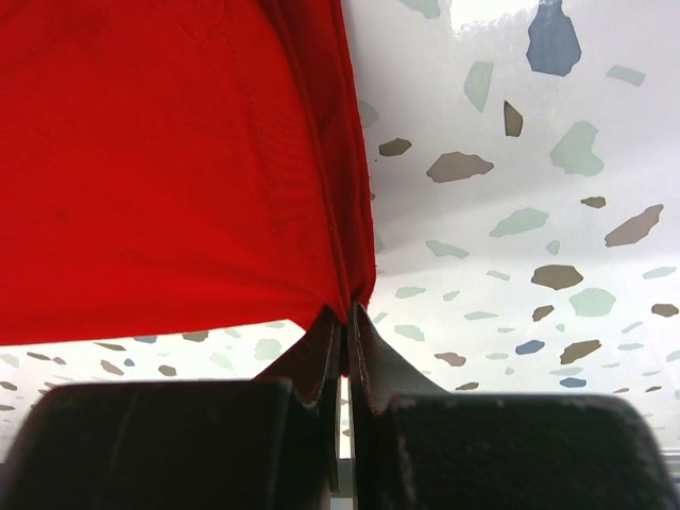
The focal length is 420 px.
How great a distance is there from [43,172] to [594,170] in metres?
0.190

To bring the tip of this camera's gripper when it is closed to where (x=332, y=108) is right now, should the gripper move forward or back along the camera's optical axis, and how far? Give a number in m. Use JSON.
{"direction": "back", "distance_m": 0.029}

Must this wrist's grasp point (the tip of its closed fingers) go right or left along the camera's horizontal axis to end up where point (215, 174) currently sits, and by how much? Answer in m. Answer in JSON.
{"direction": "left", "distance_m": 0.044}

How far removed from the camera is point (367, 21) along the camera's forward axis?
10.7cm

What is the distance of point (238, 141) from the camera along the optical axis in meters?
0.132

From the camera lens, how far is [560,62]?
111 millimetres

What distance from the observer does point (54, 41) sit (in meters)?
0.115

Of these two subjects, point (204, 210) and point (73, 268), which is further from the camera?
point (73, 268)

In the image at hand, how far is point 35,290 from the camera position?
0.201 metres

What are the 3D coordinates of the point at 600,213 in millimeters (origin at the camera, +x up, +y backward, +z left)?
(17, -148, -90)

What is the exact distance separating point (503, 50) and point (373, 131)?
42 mm

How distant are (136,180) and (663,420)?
0.336 m

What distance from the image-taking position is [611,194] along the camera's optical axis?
142 mm

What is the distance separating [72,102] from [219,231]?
60 mm

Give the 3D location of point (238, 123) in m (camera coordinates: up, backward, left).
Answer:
(0.042, -0.127, 0.034)

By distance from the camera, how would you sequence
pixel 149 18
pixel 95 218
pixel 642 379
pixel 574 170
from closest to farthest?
pixel 149 18 < pixel 574 170 < pixel 95 218 < pixel 642 379

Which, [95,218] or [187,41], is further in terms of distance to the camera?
[95,218]

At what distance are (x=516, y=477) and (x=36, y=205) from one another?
19.0cm

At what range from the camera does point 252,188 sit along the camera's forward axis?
14.4cm

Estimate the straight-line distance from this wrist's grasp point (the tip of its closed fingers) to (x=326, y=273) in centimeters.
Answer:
1.5

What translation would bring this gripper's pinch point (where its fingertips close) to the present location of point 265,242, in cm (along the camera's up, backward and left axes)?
(2.5, -0.9, 3.0)

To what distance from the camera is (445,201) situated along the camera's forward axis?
15.0 cm

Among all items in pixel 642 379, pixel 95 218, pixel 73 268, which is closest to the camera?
pixel 95 218

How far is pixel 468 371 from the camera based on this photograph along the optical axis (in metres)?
0.241

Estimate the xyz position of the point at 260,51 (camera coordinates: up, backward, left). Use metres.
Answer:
(0.056, -0.110, 0.023)

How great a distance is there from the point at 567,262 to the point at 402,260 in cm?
6.7
